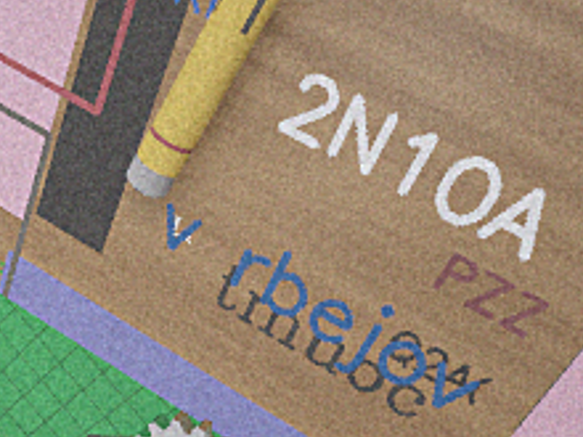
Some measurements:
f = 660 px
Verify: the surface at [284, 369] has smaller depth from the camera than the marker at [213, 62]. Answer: No.
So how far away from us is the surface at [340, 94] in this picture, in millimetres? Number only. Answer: 214
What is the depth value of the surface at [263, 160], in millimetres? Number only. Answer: 226
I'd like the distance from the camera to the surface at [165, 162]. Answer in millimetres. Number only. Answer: 221
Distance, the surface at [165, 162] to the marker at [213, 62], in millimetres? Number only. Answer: 37
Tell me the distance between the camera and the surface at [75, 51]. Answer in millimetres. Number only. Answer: 238
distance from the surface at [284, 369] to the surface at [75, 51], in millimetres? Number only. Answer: 138
